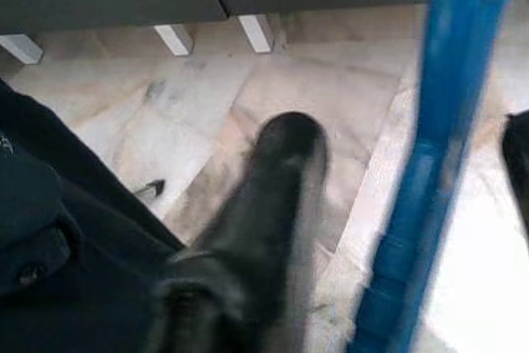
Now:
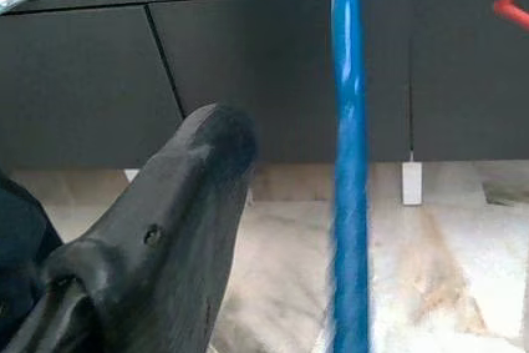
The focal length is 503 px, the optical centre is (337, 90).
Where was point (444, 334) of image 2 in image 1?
[489, 172]
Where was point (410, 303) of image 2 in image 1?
hidden
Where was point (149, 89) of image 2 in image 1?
out of view
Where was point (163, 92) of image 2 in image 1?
out of view
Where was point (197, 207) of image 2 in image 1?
on the gripper
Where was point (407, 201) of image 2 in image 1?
hidden
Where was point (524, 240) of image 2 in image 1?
out of view
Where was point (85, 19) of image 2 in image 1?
out of view
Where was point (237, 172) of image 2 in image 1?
on the gripper
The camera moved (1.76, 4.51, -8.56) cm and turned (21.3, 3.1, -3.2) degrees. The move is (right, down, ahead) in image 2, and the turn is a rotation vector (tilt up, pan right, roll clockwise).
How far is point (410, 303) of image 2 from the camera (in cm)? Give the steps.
Same point in image 1: hidden, so can't triangulate
Depth ≈ 90.2 cm
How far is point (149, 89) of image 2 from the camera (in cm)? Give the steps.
Same point in image 1: out of view, so can't triangulate
Depth ≈ 84.7 cm
